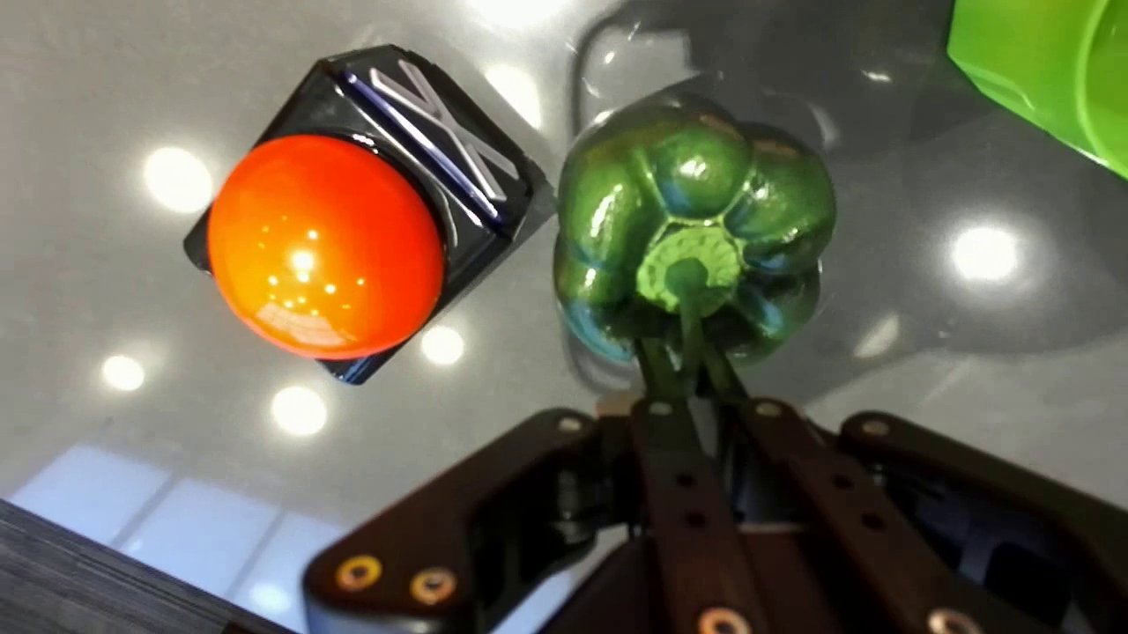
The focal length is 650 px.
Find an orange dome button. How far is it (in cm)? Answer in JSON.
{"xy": [322, 234], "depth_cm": 22.9}
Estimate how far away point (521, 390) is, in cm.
37.8
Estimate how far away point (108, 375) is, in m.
0.404
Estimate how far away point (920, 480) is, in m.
0.109
